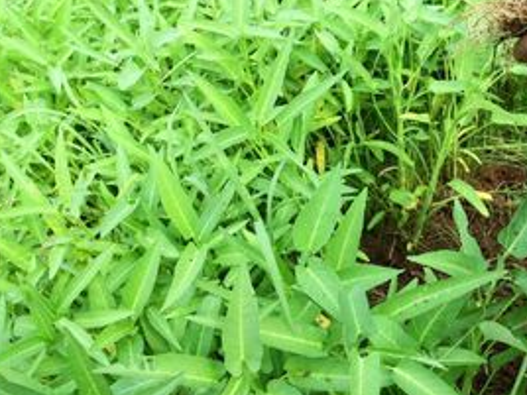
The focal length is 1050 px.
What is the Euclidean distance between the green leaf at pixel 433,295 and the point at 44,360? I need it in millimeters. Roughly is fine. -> 259 millimetres
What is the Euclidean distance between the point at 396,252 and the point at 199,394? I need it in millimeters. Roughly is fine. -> 376 millimetres
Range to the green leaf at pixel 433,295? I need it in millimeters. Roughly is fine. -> 664 millimetres
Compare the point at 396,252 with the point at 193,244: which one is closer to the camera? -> the point at 193,244
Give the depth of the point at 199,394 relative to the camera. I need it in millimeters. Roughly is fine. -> 645 millimetres
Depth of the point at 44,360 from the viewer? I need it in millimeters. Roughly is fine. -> 694 millimetres
